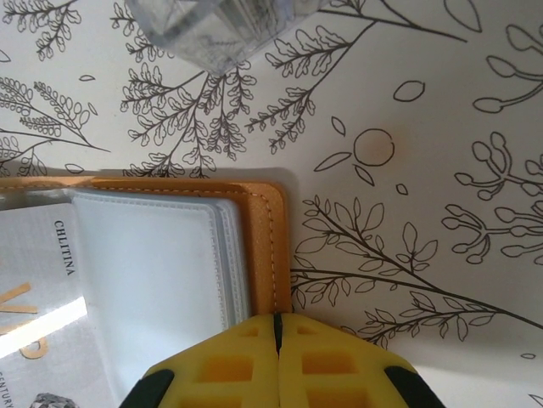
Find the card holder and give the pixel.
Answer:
[267, 229]

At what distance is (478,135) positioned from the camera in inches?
2.75

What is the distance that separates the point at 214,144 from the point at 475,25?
0.062 meters

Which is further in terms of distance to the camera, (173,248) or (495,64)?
(173,248)

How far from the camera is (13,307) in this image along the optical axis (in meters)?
0.101

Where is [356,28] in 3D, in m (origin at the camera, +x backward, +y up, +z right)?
(-0.069, 0.037, 0.017)

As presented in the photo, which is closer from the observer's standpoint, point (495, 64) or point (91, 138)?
point (495, 64)

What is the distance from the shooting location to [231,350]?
0.233ft

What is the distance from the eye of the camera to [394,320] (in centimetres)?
8.8

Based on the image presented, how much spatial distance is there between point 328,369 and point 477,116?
6.3 centimetres

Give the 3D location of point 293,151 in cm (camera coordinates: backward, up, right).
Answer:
(-8.1, 1.3, 0.5)

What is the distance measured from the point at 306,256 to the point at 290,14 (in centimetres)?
5.8

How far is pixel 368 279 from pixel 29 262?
99mm

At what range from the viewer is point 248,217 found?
8.7 cm

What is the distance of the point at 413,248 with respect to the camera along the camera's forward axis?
0.081 m

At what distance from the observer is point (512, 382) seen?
0.279 feet

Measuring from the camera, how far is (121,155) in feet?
0.308

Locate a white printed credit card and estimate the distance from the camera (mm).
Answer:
(34,289), 102 mm
